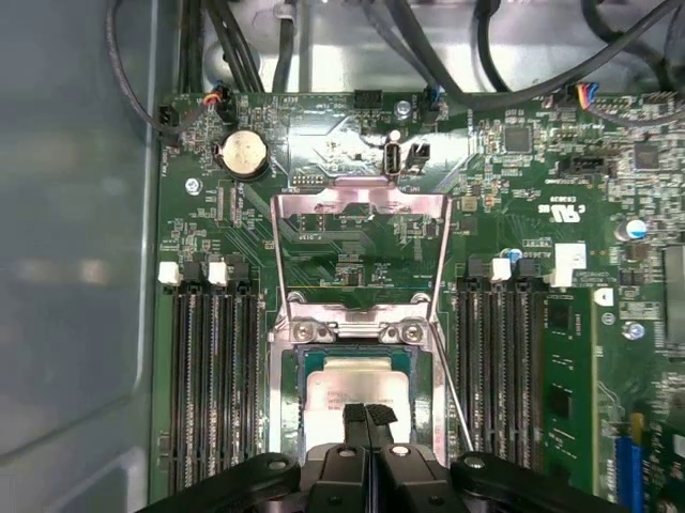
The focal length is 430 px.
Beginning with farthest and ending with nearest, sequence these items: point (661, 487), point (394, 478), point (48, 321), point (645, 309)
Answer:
1. point (645, 309)
2. point (661, 487)
3. point (48, 321)
4. point (394, 478)

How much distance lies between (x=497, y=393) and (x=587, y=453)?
0.04 m

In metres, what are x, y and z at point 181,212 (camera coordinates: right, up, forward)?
(-0.072, 0.022, 0.191)

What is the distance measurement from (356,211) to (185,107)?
3.68 inches

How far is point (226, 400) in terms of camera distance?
0.602ft

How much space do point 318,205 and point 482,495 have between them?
12.4 cm

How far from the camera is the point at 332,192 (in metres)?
0.18

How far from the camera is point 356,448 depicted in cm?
11.4

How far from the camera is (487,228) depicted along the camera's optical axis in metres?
0.19

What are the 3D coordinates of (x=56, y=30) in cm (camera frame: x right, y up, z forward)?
(-8.7, 7.1, 12.9)

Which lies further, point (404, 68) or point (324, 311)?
point (404, 68)

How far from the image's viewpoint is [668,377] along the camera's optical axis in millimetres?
182

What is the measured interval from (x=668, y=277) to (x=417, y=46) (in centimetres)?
14.6

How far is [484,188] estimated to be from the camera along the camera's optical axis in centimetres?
19.0

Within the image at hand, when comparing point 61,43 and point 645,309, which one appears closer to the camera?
point 61,43

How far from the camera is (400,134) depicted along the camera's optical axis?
191 millimetres

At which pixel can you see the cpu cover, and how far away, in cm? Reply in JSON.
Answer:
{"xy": [360, 200], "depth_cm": 18.1}

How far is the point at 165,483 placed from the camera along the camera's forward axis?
18.2 cm
